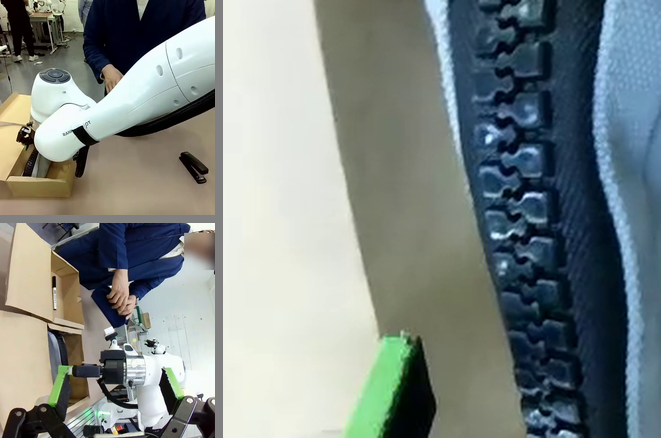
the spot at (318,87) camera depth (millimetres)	150
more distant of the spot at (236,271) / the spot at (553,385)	spot at (236,271)
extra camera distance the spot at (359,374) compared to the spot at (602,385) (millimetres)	48
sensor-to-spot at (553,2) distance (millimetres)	109
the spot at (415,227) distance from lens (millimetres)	175
